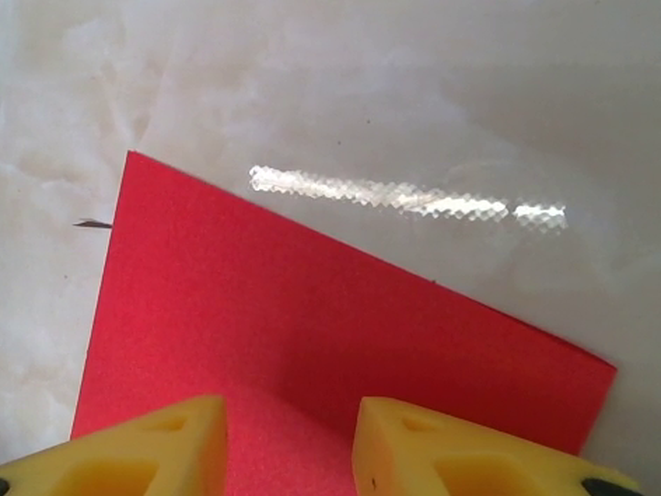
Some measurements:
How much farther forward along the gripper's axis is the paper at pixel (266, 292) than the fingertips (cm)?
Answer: approximately 1.6 centimetres
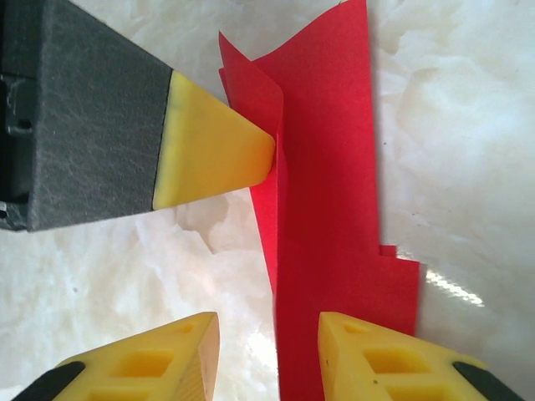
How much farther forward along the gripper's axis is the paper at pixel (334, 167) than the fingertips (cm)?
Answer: approximately 4.7 centimetres
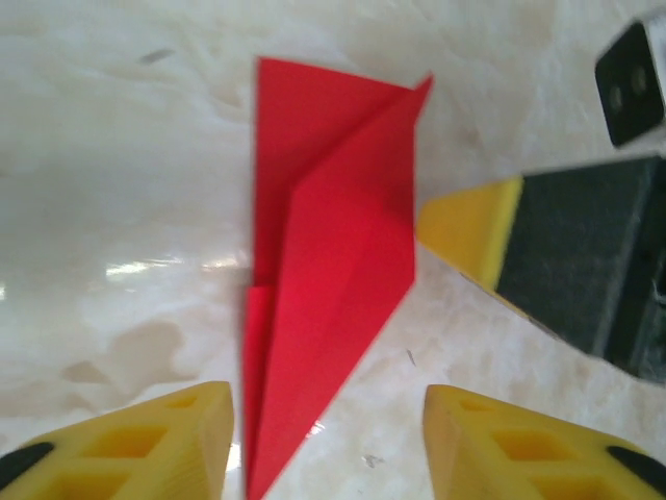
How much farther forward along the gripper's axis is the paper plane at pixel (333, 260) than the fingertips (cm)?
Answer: approximately 10.1 centimetres
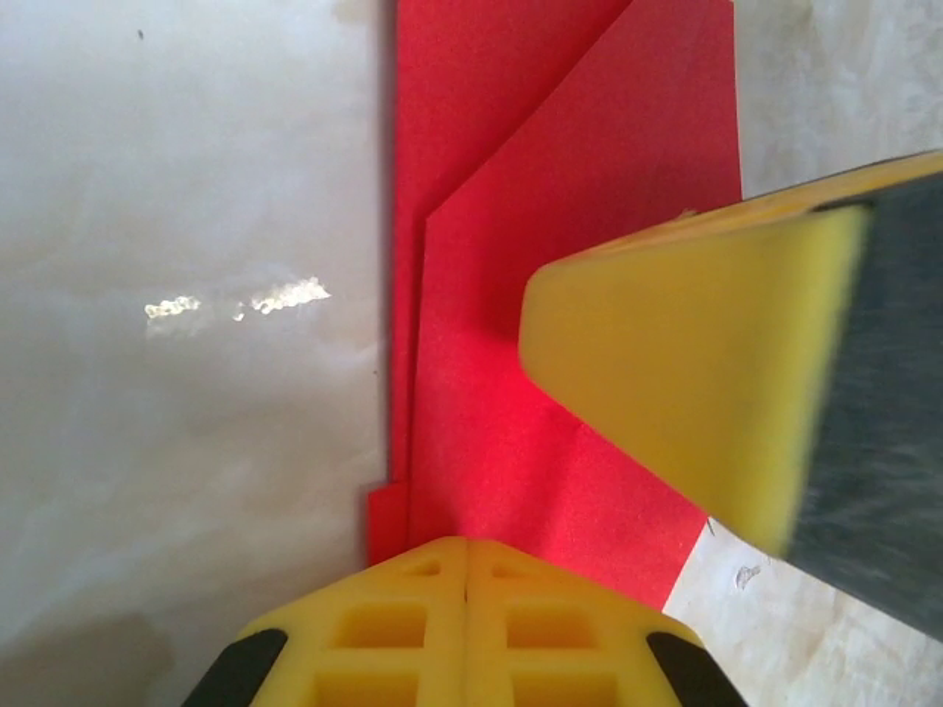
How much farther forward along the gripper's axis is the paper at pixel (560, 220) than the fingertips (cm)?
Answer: approximately 3.3 centimetres
